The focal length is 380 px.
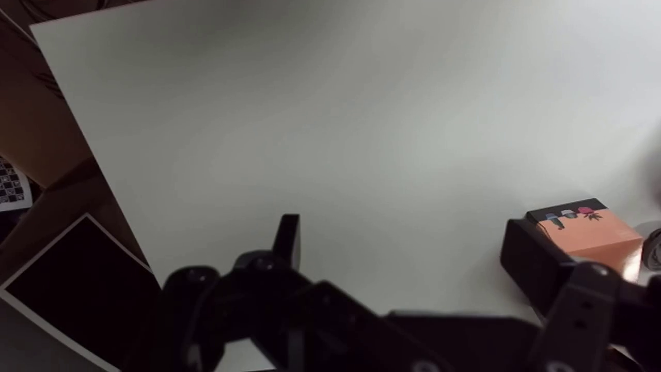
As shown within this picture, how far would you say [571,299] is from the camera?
93 millimetres

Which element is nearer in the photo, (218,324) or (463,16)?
(218,324)

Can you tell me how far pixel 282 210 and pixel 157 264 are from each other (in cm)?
29.2

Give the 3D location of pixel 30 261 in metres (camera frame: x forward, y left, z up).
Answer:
(1.227, 0.975, -0.238)

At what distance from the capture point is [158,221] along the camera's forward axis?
0.71 m

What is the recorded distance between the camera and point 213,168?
2.153 feet

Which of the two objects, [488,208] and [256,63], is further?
[488,208]

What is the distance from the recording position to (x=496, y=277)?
756 millimetres

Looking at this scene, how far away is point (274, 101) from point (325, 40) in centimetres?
12.1

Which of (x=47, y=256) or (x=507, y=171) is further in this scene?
(x=47, y=256)

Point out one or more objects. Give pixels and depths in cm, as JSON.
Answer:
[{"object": "box", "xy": [588, 232], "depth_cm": 59.2}]

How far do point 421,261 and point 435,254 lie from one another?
0.03m

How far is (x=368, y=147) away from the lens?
0.63 metres

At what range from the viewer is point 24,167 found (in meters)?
0.97

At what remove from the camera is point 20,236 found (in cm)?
116.5

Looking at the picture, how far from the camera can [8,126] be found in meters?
0.99

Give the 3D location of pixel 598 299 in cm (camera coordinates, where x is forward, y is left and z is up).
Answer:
(9.3, -6.6, -2.8)

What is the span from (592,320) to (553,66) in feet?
1.93
